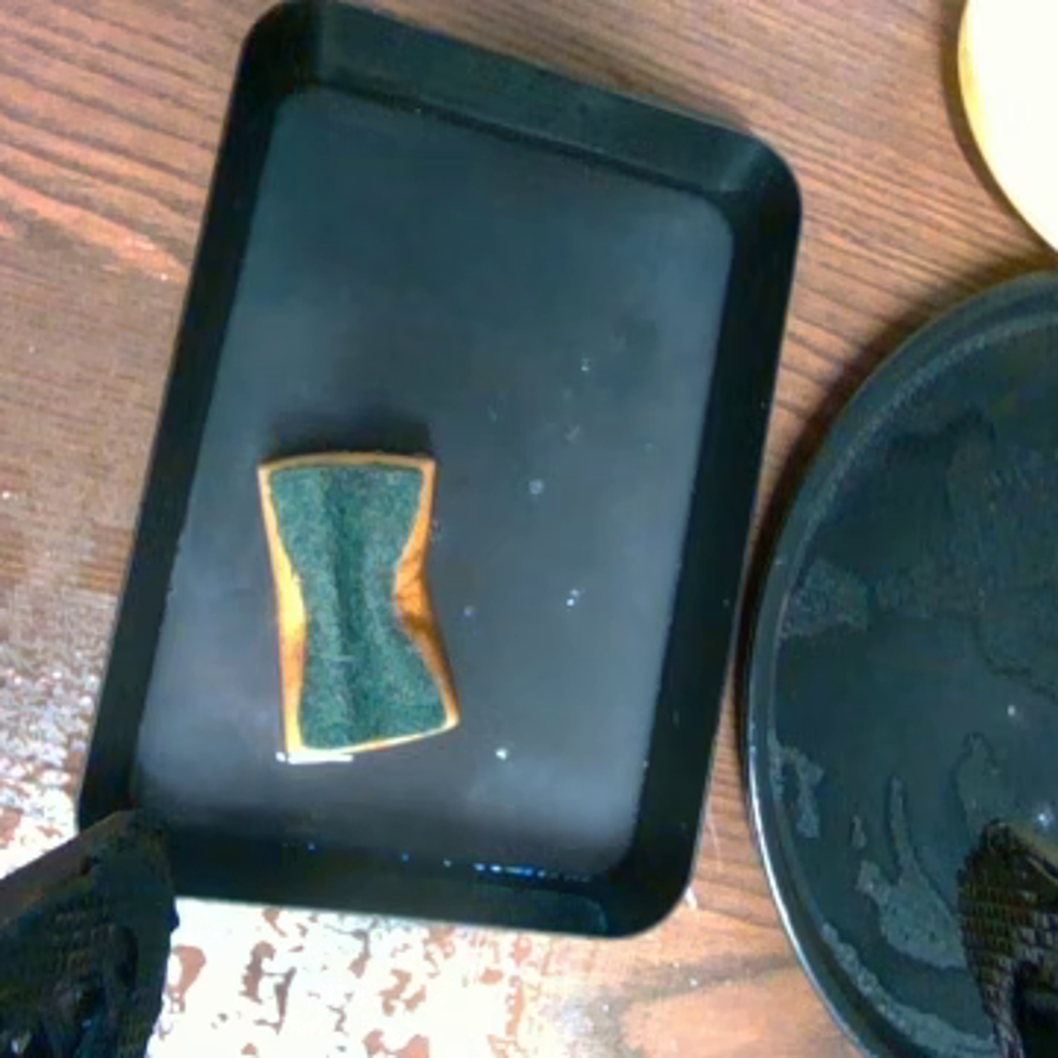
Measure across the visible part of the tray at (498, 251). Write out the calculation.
Physical size ≈ 27.4 cm
Edges: (368, 909), (548, 73)
Size in the image = sqrt((548 - 368)^2 + (909 - 73)^2) = 855 px
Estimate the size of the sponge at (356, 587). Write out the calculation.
Physical size ≈ 9.3 cm
Edges: (344, 452), (372, 748)
Size in the image = sqrt((372 - 344)^2 + (748 - 452)^2) = 297 px
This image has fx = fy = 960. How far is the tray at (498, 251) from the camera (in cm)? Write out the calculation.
Depth = focal length * physical size / size in the image = 960 * 27.4 / 855 = 30.8 cm
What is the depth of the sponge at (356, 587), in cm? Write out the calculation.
Depth = focal length * physical size / size in the image = 960 * 9.3 / 297 = 30.1 cm
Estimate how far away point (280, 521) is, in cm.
29.3
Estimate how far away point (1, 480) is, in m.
0.296
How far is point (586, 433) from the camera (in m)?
0.344
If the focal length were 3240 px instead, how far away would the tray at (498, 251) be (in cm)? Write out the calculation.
Depth = focal length * physical size / size in the image = 3240 * 27.4 / 855 = 103.8 cm
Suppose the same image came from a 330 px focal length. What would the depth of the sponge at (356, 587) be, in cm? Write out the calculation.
Depth = focal length * physical size / size in the image = 330 * 9.3 / 297 = 10.3 cm
